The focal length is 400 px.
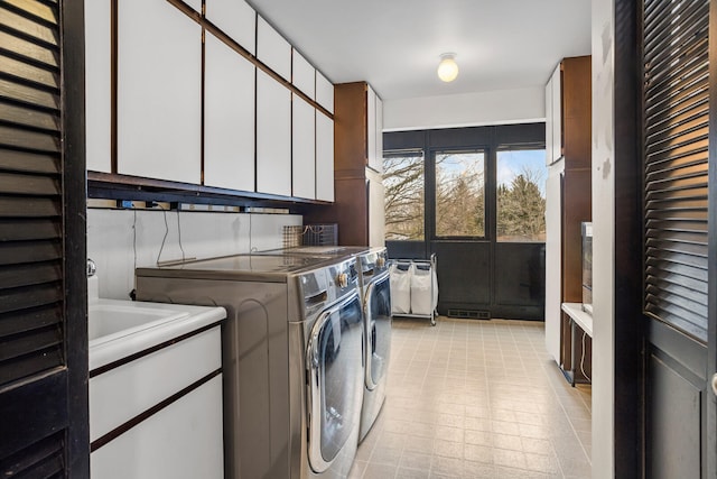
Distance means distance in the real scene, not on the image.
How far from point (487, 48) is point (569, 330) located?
7.38 ft

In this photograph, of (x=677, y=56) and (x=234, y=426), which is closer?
(x=677, y=56)

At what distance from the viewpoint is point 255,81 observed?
2361mm

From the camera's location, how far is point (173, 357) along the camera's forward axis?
1.30 metres

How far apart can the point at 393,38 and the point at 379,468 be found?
2.69m

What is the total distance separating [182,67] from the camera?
5.78 ft

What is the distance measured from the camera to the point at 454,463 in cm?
207

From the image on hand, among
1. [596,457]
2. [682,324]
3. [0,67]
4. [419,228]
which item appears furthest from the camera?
[419,228]

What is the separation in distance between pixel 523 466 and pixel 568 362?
1396mm

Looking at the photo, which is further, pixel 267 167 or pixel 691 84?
pixel 267 167

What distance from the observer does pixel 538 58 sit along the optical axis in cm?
320

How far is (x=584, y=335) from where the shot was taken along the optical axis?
9.89ft

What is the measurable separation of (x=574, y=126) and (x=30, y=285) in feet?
11.2

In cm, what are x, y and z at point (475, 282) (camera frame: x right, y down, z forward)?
(151, 55, 523)

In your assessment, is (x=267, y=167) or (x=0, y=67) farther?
(x=267, y=167)

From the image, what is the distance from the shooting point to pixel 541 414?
257 centimetres

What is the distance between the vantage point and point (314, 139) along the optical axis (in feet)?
10.6

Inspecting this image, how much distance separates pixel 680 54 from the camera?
107cm

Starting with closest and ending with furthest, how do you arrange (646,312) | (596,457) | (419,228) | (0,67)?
(0,67)
(646,312)
(596,457)
(419,228)

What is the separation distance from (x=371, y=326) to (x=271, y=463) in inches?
38.6

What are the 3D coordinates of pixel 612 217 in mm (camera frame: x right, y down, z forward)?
(853, -75, 1359)

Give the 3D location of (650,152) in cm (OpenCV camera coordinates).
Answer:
(89, -27, 124)

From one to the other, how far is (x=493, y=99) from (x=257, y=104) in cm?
257
